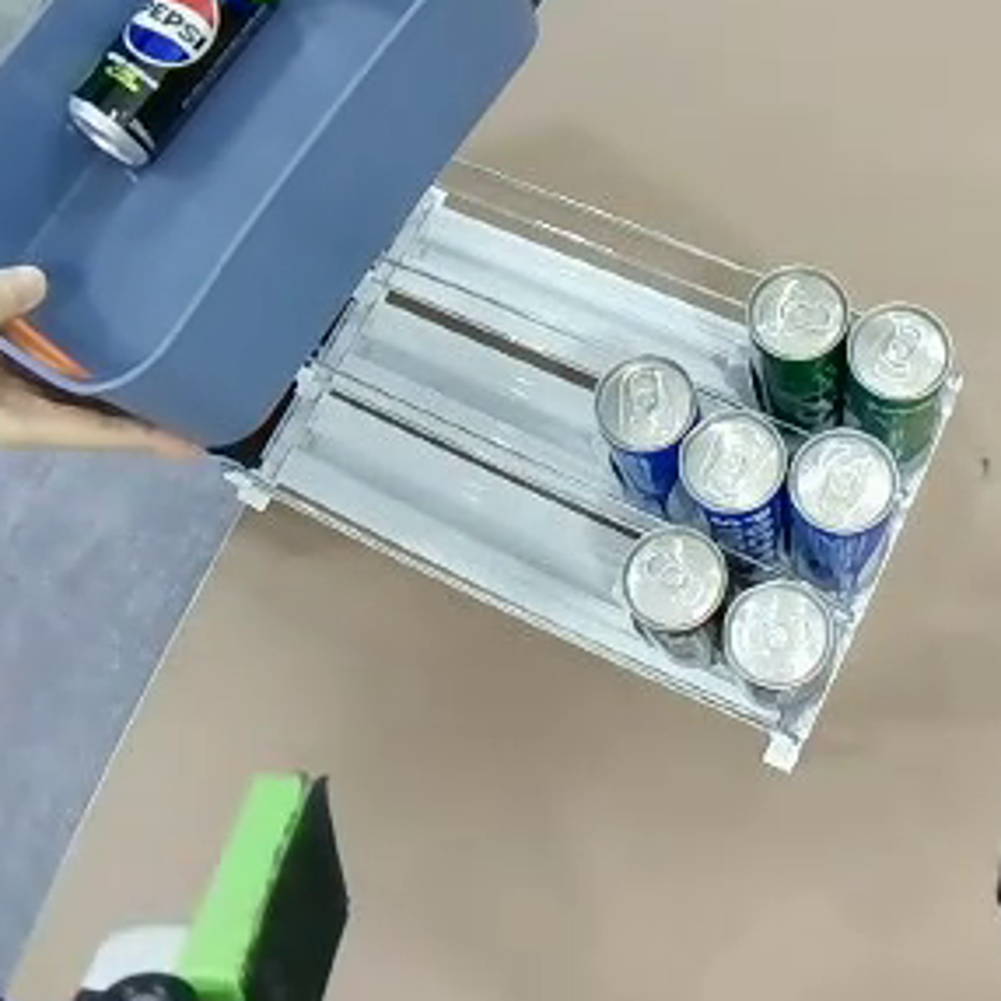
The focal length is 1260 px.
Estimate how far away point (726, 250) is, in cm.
79.6
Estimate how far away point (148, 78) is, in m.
0.568
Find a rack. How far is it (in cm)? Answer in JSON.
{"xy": [439, 432], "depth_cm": 76.6}
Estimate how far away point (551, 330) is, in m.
0.782
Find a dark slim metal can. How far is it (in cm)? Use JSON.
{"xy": [897, 344], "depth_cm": 60.8}
